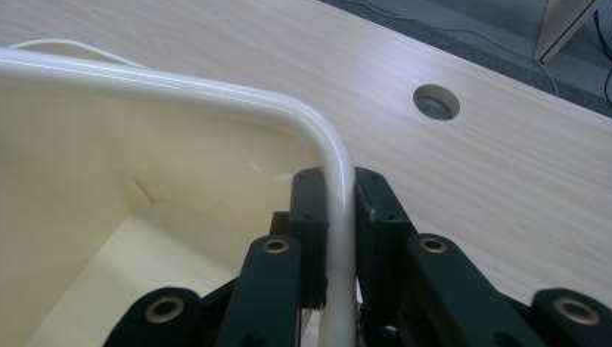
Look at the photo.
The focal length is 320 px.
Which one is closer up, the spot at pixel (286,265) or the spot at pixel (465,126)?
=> Of the spot at pixel (286,265) and the spot at pixel (465,126), the shallower in depth is the spot at pixel (286,265).
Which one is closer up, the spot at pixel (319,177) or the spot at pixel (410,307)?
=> Of the spot at pixel (319,177) and the spot at pixel (410,307), the shallower in depth is the spot at pixel (410,307).
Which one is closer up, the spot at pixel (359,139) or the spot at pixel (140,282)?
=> Of the spot at pixel (359,139) and the spot at pixel (140,282), the shallower in depth is the spot at pixel (140,282).
